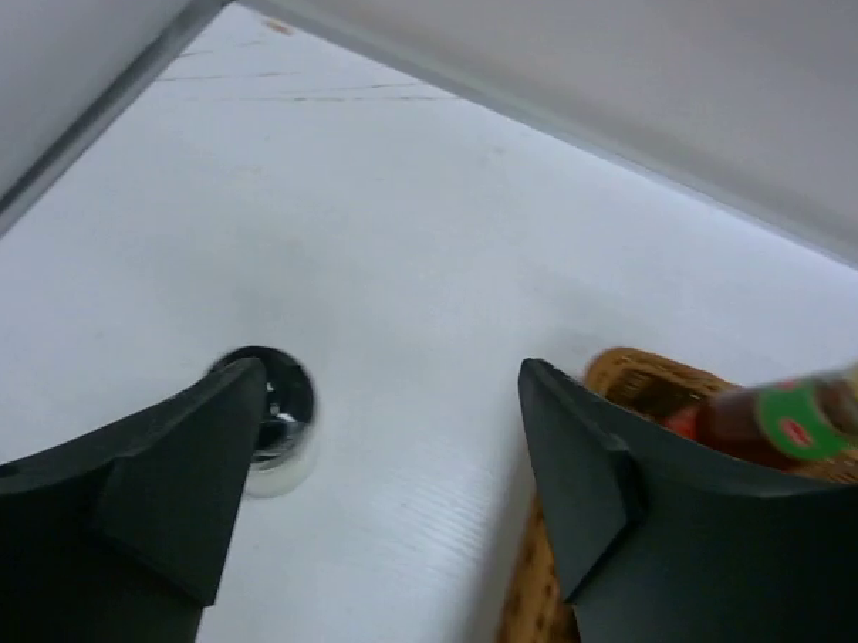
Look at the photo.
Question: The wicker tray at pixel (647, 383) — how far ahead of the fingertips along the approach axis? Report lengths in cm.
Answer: 12.0 centimetres

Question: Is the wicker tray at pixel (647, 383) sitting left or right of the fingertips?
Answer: Right

